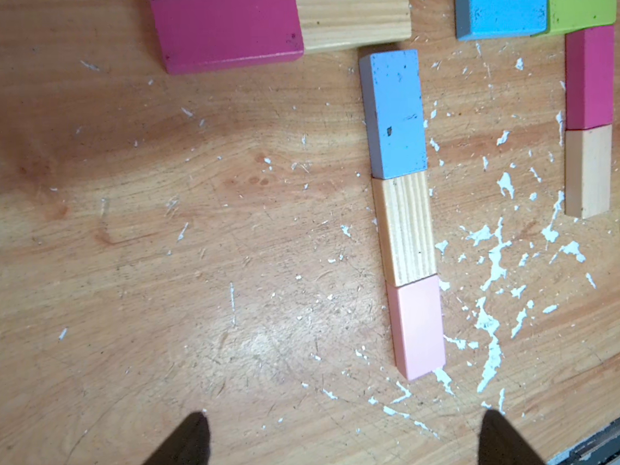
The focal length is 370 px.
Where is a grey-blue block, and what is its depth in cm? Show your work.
Location: (390, 82)
Edges: (365, 117), (423, 112)
Apparent size = sqrt((423 - 365)^2 + (117 - 112)^2) = 58 px
Actual size ≈ 3.2 cm
Distance = focal length * actual size / apparent size = 370 * 3.2 / 58 = 20.4 cm
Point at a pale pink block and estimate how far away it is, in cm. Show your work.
Location: (416, 320)
Edges: (412, 283), (423, 374)
Apparent size = sqrt((423 - 412)^2 + (374 - 283)^2) = 92 px
Actual size ≈ 5.9 cm
Distance = focal length * actual size / apparent size = 370 * 5.9 / 92 = 23.7 cm
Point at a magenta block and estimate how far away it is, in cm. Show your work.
Location: (235, 25)
Edges: (158, 34), (298, 18)
Apparent size = sqrt((298 - 158)^2 + (34 - 18)^2) = 141 px
Actual size ≈ 5.9 cm
Distance = focal length * actual size / apparent size = 370 * 5.9 / 141 = 15.5 cm
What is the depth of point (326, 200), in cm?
20.2
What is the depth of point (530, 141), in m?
0.251
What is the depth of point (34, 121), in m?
0.148
